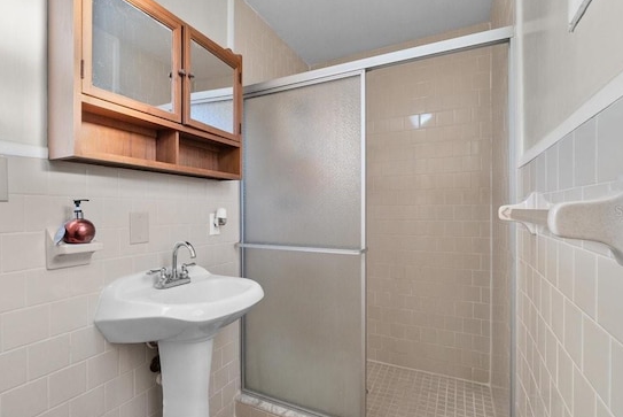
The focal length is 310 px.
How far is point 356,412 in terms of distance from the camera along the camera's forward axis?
60.9 inches

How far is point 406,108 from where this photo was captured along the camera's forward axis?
2.49 meters

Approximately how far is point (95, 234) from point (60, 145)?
1.14 ft

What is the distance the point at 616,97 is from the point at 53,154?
140cm

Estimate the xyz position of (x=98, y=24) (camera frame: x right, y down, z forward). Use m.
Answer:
(-0.73, -0.63, 1.06)

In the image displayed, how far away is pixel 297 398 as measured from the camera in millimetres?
1702

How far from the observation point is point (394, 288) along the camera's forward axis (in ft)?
8.28

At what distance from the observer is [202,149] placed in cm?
165

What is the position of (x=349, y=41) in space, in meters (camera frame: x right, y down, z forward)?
(0.31, -1.38, 2.62)

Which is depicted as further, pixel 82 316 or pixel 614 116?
pixel 82 316

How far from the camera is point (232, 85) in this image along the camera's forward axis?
166 cm

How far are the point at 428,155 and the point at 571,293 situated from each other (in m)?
1.90

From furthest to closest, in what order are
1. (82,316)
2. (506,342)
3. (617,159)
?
1. (506,342)
2. (82,316)
3. (617,159)

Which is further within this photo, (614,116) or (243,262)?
(243,262)

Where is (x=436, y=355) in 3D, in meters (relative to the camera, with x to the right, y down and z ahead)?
(0.95, 1.11, 2.37)

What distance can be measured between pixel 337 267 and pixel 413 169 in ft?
4.09

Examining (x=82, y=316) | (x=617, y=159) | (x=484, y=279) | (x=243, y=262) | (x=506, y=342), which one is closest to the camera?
(x=617, y=159)

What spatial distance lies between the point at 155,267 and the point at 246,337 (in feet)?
2.53

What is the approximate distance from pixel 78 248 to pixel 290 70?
219 centimetres

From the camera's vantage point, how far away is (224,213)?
5.67 feet

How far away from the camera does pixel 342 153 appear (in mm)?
1593

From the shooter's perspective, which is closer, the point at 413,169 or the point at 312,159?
the point at 312,159

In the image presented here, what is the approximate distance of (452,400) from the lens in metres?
2.05
